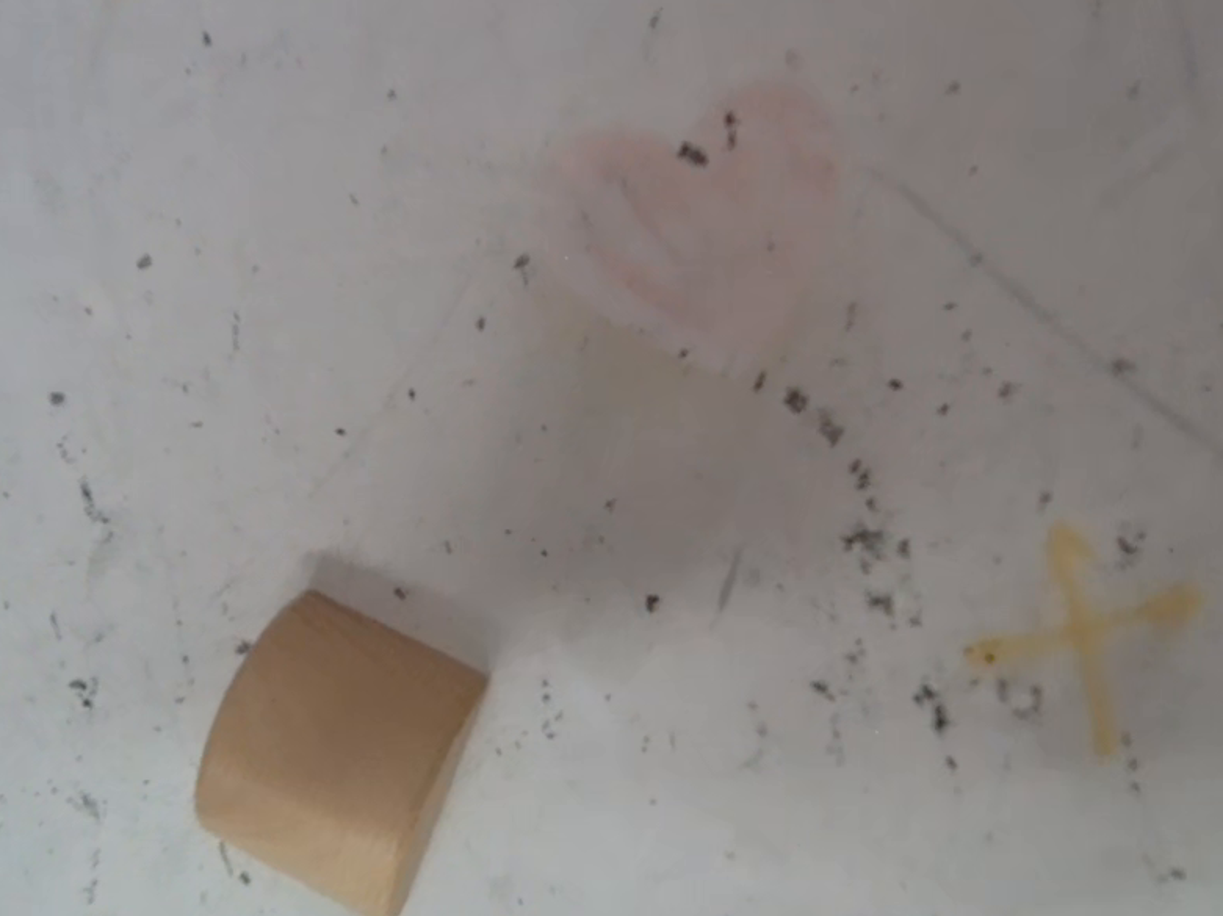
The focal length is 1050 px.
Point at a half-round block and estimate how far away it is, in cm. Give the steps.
Pixel: (340, 753)
Edge pixels: (224, 697), (436, 800)
Size in pixels = √((436 - 224)² + (800 - 697)²) = 236 px
Actual size ≈ 3.0 cm
Depth = focal length × actual size / size in pixels = 1050 × 3.0 / 236 = 13.3 cm
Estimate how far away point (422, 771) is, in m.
0.13
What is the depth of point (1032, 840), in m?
0.13
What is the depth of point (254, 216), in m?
0.14
